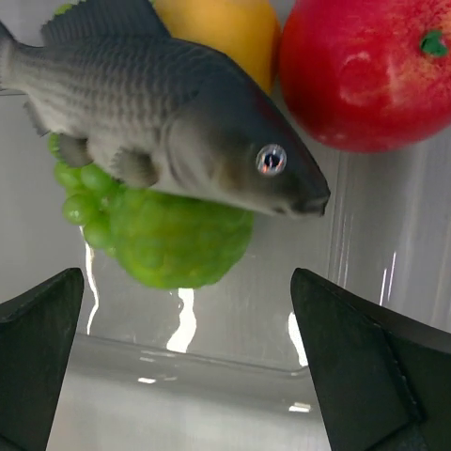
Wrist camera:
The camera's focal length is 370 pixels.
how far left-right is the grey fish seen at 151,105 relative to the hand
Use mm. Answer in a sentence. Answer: To line the gripper up with the grey fish seen at 151,105, it needs to move 12 mm left.
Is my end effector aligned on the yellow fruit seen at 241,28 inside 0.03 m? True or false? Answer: False.
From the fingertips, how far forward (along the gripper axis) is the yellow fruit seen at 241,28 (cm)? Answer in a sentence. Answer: Projected onto the approach axis, the distance from the fingertips to the yellow fruit seen at 241,28 comes to 7.9 cm.
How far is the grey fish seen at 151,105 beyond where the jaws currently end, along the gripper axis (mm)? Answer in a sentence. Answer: To be level with the grey fish seen at 151,105, the gripper must still advance 37 mm.
